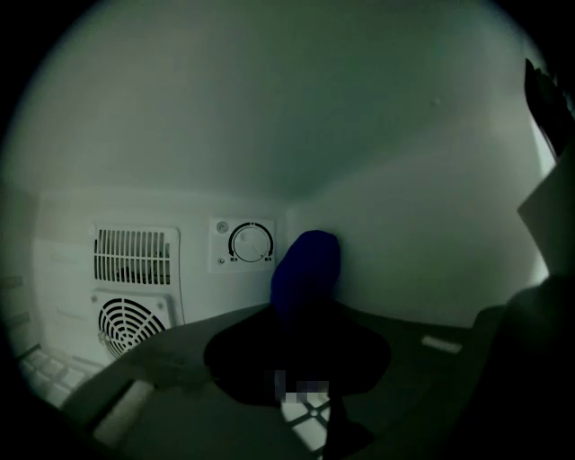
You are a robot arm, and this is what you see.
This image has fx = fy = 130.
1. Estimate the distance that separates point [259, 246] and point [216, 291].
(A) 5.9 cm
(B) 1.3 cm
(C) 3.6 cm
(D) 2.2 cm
A
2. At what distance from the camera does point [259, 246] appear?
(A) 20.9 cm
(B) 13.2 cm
B
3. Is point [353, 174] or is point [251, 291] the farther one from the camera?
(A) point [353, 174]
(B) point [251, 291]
B
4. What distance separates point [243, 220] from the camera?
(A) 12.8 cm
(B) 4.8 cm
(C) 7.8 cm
A
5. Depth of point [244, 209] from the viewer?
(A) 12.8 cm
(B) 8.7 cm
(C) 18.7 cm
A
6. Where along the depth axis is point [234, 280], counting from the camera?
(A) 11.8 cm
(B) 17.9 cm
A
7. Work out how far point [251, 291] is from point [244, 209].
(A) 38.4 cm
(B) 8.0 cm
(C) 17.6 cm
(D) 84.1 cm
B
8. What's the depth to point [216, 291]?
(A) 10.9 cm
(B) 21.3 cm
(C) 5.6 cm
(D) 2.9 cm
A
